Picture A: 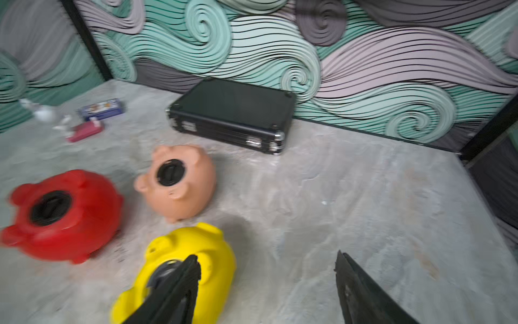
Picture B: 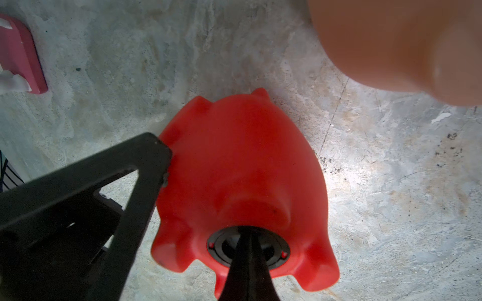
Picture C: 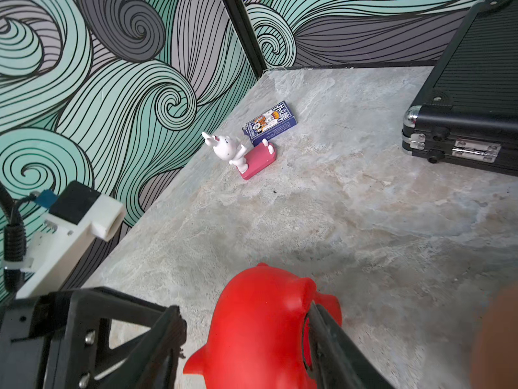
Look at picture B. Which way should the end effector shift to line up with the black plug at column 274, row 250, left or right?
right

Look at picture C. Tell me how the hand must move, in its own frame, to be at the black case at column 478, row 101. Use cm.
right 23.0, then up 6.7, then forward 16.4

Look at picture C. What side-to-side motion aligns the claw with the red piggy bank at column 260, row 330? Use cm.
right 1.3

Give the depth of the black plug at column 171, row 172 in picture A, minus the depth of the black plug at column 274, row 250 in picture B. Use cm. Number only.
19.1

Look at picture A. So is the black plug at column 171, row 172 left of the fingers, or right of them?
left

